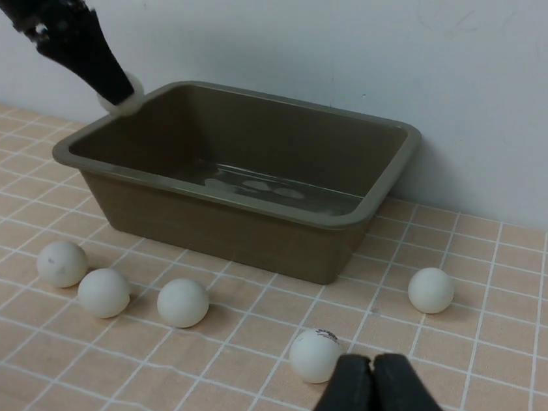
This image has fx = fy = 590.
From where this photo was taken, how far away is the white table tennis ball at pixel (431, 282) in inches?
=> approximately 19.9 inches
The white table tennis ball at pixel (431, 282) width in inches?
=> approximately 1.5 inches
